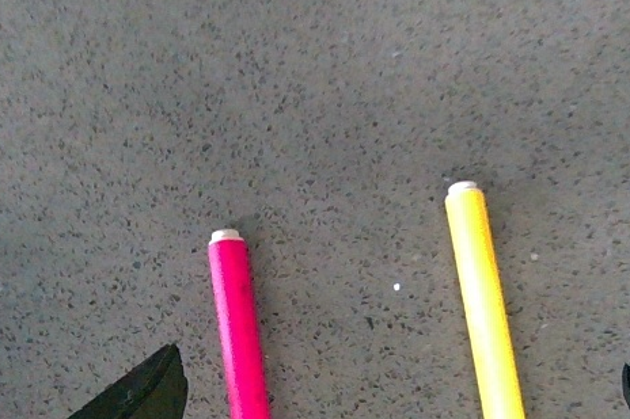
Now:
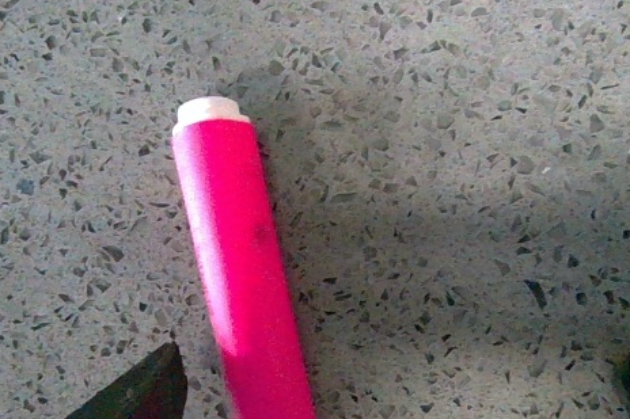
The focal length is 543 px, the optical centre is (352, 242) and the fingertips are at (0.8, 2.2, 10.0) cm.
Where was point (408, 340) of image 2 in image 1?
[309, 343]
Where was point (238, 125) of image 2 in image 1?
[237, 242]
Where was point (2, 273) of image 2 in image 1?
[121, 305]
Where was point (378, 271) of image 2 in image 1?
[297, 310]
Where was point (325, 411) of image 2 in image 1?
[269, 376]
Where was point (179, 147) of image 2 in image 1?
[210, 251]
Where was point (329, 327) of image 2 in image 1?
[273, 336]
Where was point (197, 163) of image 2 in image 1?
[218, 257]
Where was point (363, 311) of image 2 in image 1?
[289, 328]
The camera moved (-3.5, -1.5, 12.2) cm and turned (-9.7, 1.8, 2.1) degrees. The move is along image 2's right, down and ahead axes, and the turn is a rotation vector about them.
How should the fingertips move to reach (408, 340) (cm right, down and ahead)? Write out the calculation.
In image 1: (309, 343)
Lens distortion: small
Corrected for the turn = (309, 343) rotated by (9.7, -1.8, -2.1) degrees = (295, 252)
Disparity in x = 295 − 408 = -113 px
Pixels from centre = 295 − 352 = -57 px
Depth = (focal length × move right − pixels from centre × move ahead) / disparity = (543 × (-3.5) − (-57) × 12.2) / (-113) = (-1900.5 − (-695.4)) / (-113) = -1205.1 / (-113) = 10.7 cm
Right of the camera = (x − centre x) × depth / focal length = (408 − 352) × 10.7 / 543 = 1.1 cm
Down from the camera = (y − centre y) × depth / focal length = (340 − 242) × 10.7 / 543 = 1.9 cm
Offset = (right, down, depth) − fingertips = (1.1, 1.9, 10.7) − (0.8, 2.2, 10.0) = (0.3, -0.3, 0.7) cm
Would the fingertips close on that exact spot? maybe
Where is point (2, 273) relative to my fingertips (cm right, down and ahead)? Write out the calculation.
In image 1: (121, 305)
Lens distortion: small
Corrected for the turn = (121, 305) rotated by (9.7, -1.8, -2.1) degrees = (103, 222)
Disparity in x = 103 − 2 = 101 px
Pixels from centre = 103 − 352 = -249 px
Depth = (focal length × move right − pixels from centre × move ahead) / disparity = (543 × (-3.5) − (-249) × 12.2) / 101 = (-1900.5 − (-3037.8)) / 101 = 1137.3 / 101 = 11.3 cm
Right of the camera = (x − centre x) × depth / focal length = (2 − 352) × 11.3 / 543 = -7.3 cm
Down from the camera = (y − centre y) × depth / focal length = (273 − 242) × 11.3 / 543 = 0.6 cm
Offset = (right, down, depth) − fingertips = (-7.3, 0.6, 11.3) − (0.8, 2.2, 10.0) = (-8.1, -1.6, 1.3) cm
Would the fingertips close on that exact spot? no
